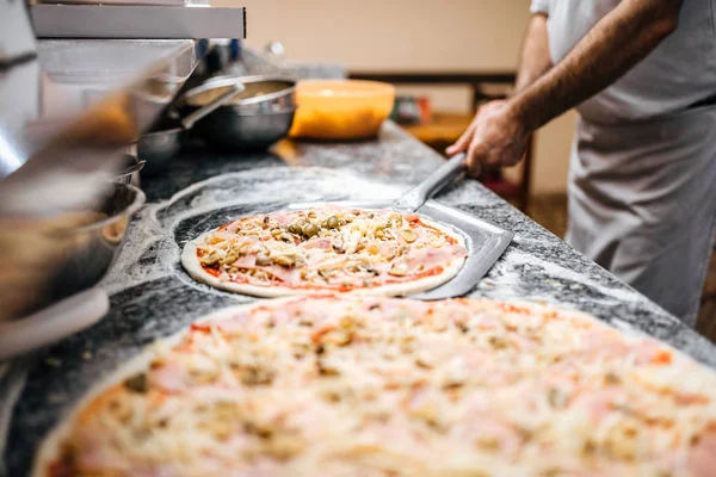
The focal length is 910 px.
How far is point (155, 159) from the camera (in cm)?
147.9
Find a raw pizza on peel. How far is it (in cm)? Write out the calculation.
Position in the image: (327, 254)
Opposite edges: (181, 256), (465, 249)
Span in pixels = sqrt((465 - 181)^2 + (256 - 249)^2) = 284 px
Physical span: about 35.0 cm
Depth = focal length * physical span / span in pixels = 910 * 35.0 / 284 = 112.1 cm
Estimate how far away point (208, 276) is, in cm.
107.3
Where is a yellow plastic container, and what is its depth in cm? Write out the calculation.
Position in the image: (341, 109)
Opposite edges: (295, 116), (394, 100)
Span in pixels = sqrt((394 - 295)^2 + (116 - 100)^2) = 100 px
Physical span: about 20.1 cm
Depth = focal length * physical span / span in pixels = 910 * 20.1 / 100 = 182.9 cm
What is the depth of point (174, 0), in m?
1.24
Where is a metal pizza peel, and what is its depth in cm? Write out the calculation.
Position in the image: (452, 218)
Opposite edges: (290, 204), (495, 261)
Span in pixels = sqrt((495 - 290)^2 + (261 - 204)^2) = 213 px
Physical span: about 28.4 cm
Depth = focal length * physical span / span in pixels = 910 * 28.4 / 213 = 121.3 cm
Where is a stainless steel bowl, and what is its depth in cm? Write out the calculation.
Position in the image: (250, 95)
Opposite edges: (184, 94), (295, 93)
Span in pixels = sqrt((295 - 184)^2 + (94 - 93)^2) = 111 px
Physical span: about 21.0 cm
Depth = focal length * physical span / span in pixels = 910 * 21.0 / 111 = 172.2 cm
